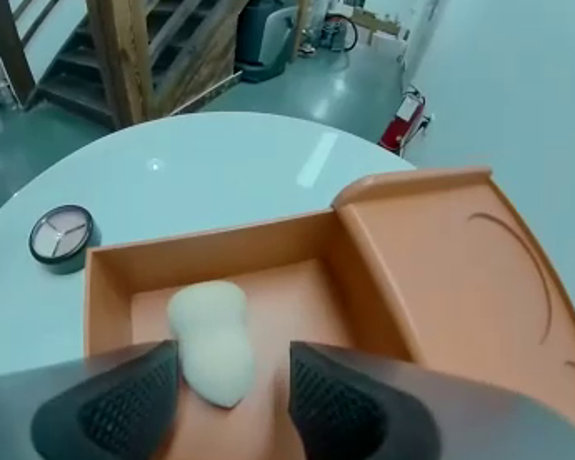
- the compact at [60, 234] depth estimate: 126 mm
- distance from camera to the surface at [254, 415]: 110 mm
- the compact at [60, 234] to the surface at [254, 415] dist: 164 mm
- distance from the cream makeup sponge at [210, 345] to the surface at [254, 127]: 220 mm
- est. distance the surface at [182, 5] to the box floor at [287, 307]: 1398 mm
- camera-to-surface at [199, 177] distance: 201 mm
- Euclidean distance the surface at [39, 149] to the surface at [199, 177]: 2021 mm
- the cream makeup sponge at [210, 345] or the box floor at [287, 307] nearer camera: The cream makeup sponge
